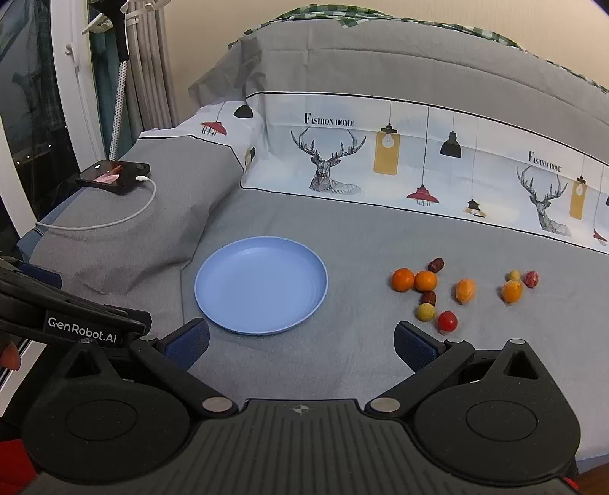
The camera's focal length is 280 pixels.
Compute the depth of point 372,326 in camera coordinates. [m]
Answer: 0.371 metres
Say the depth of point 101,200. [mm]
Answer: 348 millimetres
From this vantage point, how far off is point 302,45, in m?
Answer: 0.584 metres
